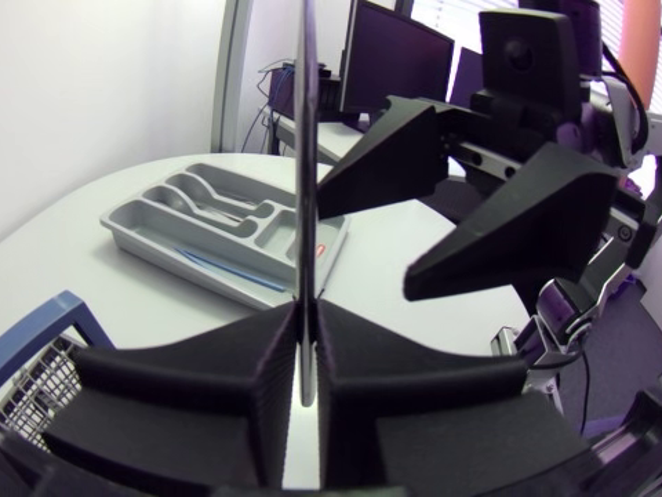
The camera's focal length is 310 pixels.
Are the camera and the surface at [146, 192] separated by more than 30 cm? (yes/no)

yes

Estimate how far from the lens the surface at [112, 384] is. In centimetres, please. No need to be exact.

about 4 cm

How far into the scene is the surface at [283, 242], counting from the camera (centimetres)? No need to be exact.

about 52 cm

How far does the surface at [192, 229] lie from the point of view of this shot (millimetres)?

about 451 mm

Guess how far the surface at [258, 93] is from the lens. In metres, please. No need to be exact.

about 1.40 m

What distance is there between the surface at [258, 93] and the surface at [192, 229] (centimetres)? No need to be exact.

about 121 cm

